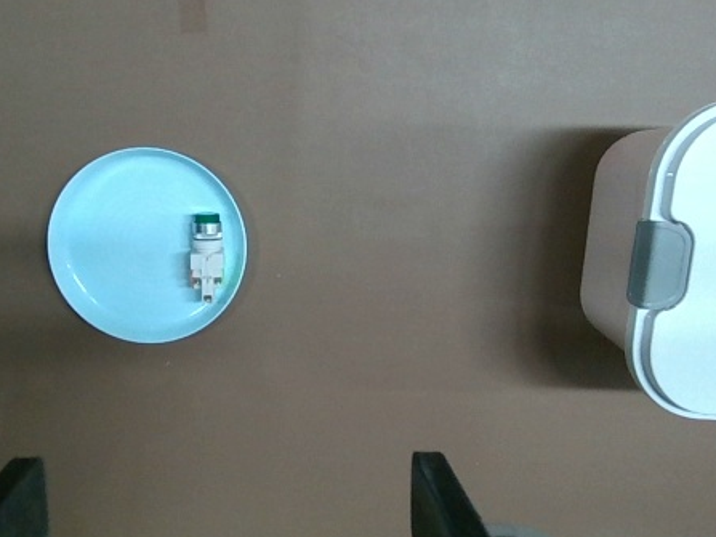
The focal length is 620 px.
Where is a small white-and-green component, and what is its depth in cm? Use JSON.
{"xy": [204, 263], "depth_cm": 56.0}
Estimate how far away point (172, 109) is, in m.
0.573
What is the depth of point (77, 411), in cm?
61.9
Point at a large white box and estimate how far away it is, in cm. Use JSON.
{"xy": [707, 326], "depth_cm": 45.0}
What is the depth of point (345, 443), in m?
0.627
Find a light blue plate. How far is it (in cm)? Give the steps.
Position in the image: (114, 246)
Opposite edges: (47, 246), (247, 246)
Apparent span = 247 - 47 = 200 px
Actual span ~ 18.8 cm
Depth = focal length * actual span / apparent span = 620 * 18.8 / 200 = 58.3 cm
